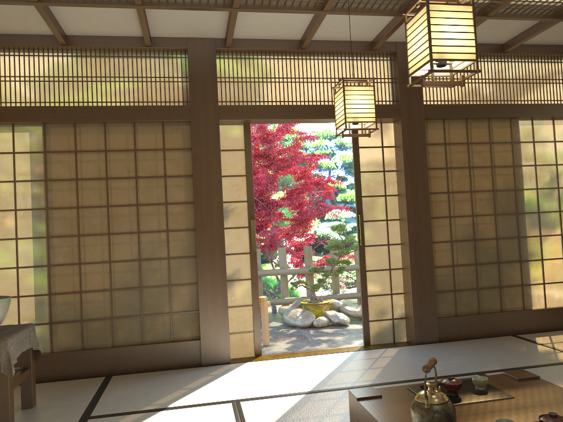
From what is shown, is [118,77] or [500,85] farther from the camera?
[500,85]

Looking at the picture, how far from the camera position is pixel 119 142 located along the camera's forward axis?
442cm

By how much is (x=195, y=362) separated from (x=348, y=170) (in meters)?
7.63

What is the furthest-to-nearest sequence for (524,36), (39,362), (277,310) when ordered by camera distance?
(277,310) → (524,36) → (39,362)

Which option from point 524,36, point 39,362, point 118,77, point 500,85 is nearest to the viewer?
point 39,362

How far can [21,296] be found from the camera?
420cm

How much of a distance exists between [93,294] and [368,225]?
268 centimetres

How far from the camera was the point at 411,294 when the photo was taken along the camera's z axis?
15.6 ft

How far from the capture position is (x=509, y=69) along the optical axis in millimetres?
5169

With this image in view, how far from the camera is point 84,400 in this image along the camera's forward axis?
359 centimetres

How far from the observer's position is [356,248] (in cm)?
678

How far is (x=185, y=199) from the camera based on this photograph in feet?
14.8

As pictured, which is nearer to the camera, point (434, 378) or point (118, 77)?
point (434, 378)

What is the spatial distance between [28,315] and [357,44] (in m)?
3.91

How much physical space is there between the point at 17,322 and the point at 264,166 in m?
4.08

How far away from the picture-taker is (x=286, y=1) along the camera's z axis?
3787mm

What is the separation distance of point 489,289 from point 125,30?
14.1ft

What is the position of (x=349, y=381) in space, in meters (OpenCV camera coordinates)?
(0.52, 1.30, 3.72)

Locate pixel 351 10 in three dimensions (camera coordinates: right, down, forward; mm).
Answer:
(564, -1613, 3925)

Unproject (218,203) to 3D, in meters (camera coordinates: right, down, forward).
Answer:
(-0.58, -0.07, 4.46)

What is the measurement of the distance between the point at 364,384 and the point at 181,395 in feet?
4.45

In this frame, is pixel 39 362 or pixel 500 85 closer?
pixel 39 362

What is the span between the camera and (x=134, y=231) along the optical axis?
14.5ft
